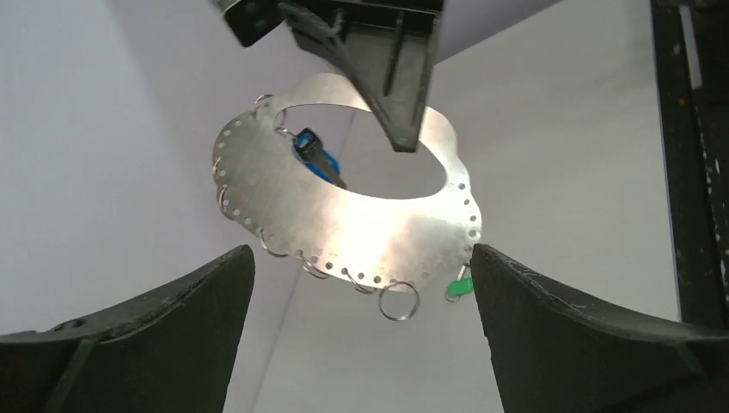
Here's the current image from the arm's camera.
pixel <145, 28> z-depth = 0.719 m.
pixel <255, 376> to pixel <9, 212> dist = 0.516 m.
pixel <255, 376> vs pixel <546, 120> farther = Pixel <255, 376>.
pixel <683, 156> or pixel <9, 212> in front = Pixel <683, 156>.
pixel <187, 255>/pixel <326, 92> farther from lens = Pixel <187, 255>.
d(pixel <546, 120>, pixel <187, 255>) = 0.690 m.
